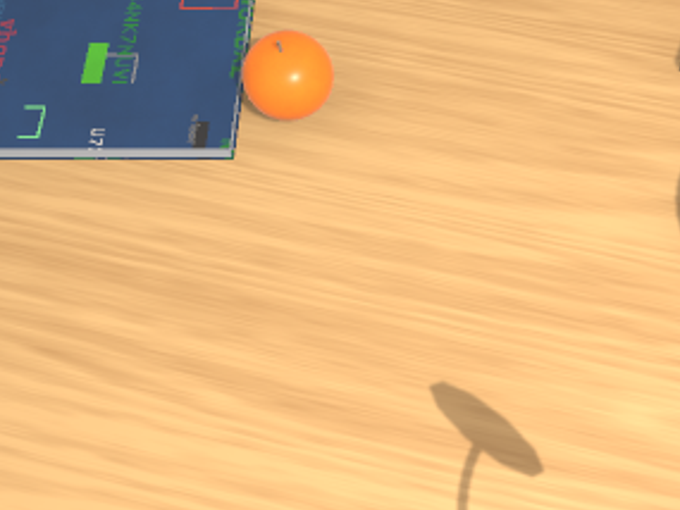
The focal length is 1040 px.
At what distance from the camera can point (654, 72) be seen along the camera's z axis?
27.94 inches

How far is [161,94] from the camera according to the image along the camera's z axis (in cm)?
73.4

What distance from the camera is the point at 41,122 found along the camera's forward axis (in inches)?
28.96

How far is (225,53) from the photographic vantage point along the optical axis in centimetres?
74.2

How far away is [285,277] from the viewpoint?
68.0 cm

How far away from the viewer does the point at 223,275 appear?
0.686 meters

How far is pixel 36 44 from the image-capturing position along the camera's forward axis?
76.5 centimetres

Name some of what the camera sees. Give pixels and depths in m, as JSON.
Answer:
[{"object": "book", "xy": [101, 75], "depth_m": 0.747}]
